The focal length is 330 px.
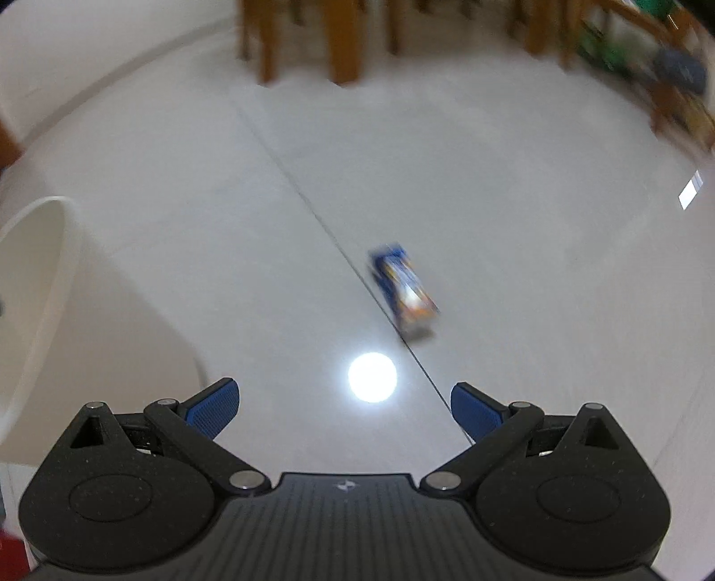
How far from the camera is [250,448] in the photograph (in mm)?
354

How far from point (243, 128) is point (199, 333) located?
489mm

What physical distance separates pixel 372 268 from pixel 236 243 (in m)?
0.21

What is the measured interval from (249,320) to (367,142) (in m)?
0.40

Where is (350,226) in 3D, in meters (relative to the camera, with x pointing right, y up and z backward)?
(0.007, 0.118, -0.490)

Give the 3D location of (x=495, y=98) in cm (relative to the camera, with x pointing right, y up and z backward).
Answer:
(38.6, 52.7, -66.3)

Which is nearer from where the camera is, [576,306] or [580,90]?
[576,306]

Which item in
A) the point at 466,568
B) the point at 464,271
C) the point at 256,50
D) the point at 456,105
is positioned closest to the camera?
the point at 466,568

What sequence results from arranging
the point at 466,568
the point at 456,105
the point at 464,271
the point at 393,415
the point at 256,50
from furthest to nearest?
the point at 256,50 > the point at 456,105 > the point at 464,271 > the point at 393,415 > the point at 466,568

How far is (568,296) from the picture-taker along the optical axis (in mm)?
415

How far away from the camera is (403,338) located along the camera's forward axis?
405mm

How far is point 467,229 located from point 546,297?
0.16 metres

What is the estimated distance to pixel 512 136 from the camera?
58.7 centimetres

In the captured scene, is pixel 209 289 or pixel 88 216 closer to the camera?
pixel 209 289

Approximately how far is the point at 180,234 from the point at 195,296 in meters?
0.14

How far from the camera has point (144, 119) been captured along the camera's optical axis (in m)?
0.74

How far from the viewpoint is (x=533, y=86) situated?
0.72 m

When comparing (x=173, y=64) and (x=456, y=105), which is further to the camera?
(x=173, y=64)

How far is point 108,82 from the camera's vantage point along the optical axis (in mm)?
1078

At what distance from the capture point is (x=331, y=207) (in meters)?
0.51

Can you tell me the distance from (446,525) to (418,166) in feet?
1.92

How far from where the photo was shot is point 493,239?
0.47 metres

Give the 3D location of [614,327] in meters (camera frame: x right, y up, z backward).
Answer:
(0.420, -0.036, -0.388)
